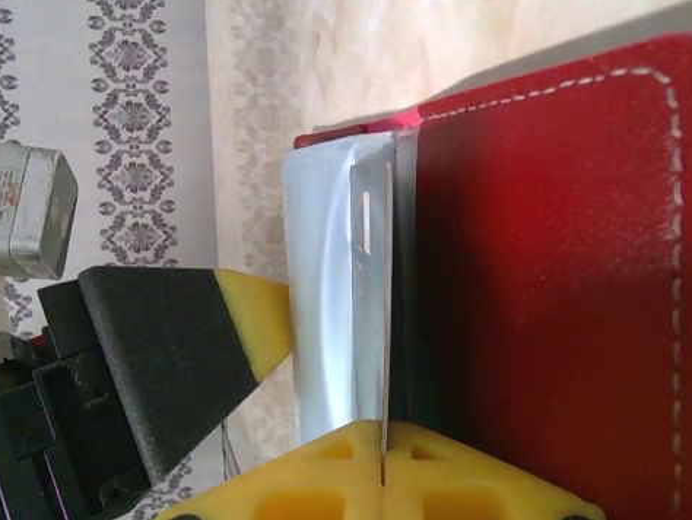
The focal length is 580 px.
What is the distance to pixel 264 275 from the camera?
30.6cm

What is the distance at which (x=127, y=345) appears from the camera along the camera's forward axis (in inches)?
6.14

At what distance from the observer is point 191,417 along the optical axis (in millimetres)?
158

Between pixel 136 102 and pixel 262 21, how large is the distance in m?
0.352

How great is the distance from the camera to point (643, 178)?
0.176 feet

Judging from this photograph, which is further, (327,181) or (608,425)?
(327,181)

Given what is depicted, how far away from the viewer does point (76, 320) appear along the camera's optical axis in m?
0.158

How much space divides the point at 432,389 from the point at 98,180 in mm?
545

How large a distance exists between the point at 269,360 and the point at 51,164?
0.364ft

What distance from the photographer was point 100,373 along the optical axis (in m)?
0.158

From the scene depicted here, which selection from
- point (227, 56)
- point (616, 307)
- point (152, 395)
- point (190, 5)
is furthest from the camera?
point (190, 5)

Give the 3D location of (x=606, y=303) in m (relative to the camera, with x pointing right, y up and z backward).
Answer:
(0.028, -0.005, -0.060)

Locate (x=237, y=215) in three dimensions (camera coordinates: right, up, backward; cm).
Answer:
(-7.4, 3.1, -40.0)

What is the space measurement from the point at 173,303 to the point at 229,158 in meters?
0.266

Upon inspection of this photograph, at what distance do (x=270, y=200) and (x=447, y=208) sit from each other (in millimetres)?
196

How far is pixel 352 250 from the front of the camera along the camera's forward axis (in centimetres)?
11.5

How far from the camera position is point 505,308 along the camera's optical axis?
7.7 centimetres

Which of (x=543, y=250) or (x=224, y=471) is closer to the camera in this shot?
(x=543, y=250)

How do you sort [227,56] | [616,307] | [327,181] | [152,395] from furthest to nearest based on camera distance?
[227,56] > [152,395] > [327,181] > [616,307]

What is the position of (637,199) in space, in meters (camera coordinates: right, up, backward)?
(0.029, 0.006, -0.055)

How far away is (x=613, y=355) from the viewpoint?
2.37 inches

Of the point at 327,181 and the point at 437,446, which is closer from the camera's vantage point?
the point at 437,446

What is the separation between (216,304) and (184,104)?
18.37 inches
